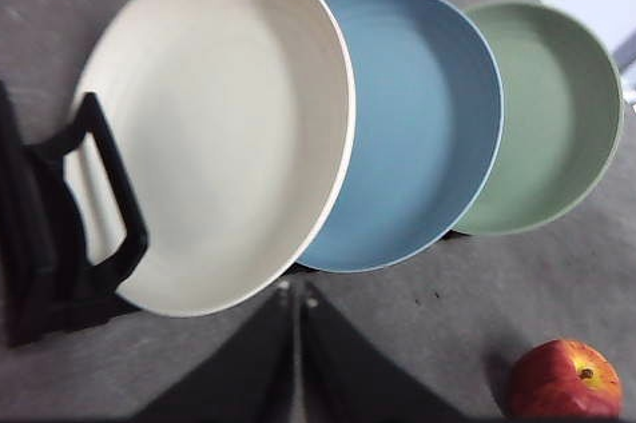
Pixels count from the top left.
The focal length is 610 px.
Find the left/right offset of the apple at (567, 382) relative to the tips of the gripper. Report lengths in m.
With respect to the gripper tips, the lateral displacement of the apple at (567, 382) is 0.185 m to the right.
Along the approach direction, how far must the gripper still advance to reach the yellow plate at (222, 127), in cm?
The fingertips would draw even with the yellow plate at (222, 127) after a forward move of 24.1 cm.
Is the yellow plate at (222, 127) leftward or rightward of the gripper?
The side of the gripper that the yellow plate at (222, 127) is on is the left.
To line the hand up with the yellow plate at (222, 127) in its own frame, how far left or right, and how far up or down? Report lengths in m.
To line the gripper up with the yellow plate at (222, 127) in its own frame, it should move 0.045 m to the left and 0.024 m down.
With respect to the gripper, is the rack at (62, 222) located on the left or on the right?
Aligning the TCP with the rack at (62, 222) requires a shift to the left.
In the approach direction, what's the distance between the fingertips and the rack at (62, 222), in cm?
Along where the gripper points, the separation between its tips and the rack at (62, 222) is 21.8 cm.
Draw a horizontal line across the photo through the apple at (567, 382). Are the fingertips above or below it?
In the photo, the fingertips are above the apple at (567, 382).
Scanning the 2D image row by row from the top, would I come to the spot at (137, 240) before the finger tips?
Yes.
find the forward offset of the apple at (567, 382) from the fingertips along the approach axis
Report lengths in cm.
Looking down the gripper's axis, the fingertips are behind the apple at (567, 382) by 24.1 cm.
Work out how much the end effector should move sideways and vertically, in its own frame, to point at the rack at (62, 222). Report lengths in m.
In the gripper's own frame, pointing the fingers straight at the rack at (62, 222) calls for a shift of 0.138 m to the left and 0.075 m down.
